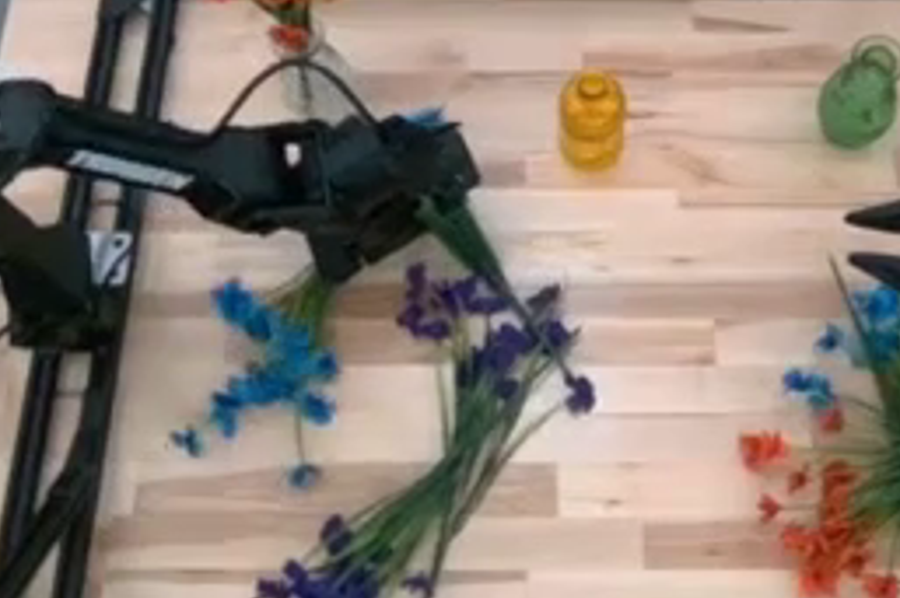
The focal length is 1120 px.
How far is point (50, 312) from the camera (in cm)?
90.9
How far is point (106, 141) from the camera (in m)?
0.739
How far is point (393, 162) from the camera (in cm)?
85.9
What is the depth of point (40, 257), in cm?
86.9
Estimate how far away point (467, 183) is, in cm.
96.1
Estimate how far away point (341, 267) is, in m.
1.014
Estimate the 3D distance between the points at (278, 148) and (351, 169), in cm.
5.8
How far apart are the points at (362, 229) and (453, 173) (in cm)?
9.0
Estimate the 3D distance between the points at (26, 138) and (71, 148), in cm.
2.9
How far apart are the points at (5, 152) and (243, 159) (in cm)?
17.7
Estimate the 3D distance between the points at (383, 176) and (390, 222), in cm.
11.3
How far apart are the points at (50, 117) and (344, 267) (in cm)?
35.5
